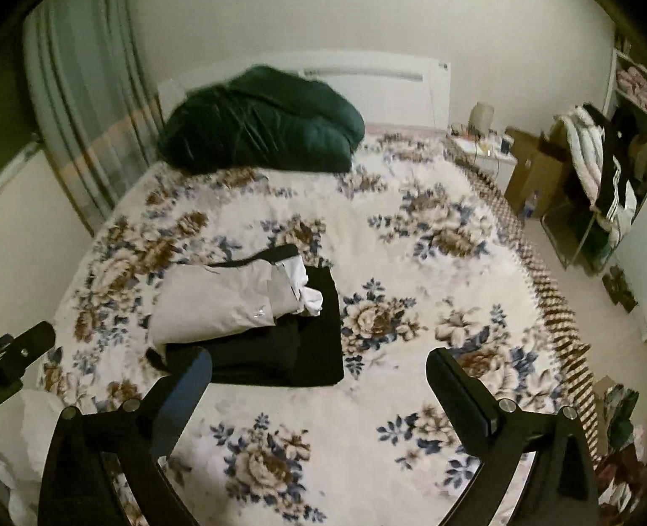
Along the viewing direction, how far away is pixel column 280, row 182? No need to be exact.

From the viewpoint of this photo, pixel column 280, row 182 is 39 inches away.

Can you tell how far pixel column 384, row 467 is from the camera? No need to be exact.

The scene depth at pixel column 384, row 467 is 15 inches.

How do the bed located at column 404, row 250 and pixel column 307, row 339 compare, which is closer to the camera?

Comparing the bed located at column 404, row 250 and pixel column 307, row 339, the smaller distance from the camera belongs to pixel column 307, row 339.

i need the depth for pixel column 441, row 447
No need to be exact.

The picture puts pixel column 441, row 447 at a depth of 15 inches.

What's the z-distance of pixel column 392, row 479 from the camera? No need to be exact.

The distance from the camera to pixel column 392, row 479 is 14 inches.

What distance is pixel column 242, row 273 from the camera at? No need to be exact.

The camera is separated from pixel column 242, row 273 by 19 inches.

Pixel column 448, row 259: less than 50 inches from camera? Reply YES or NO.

YES

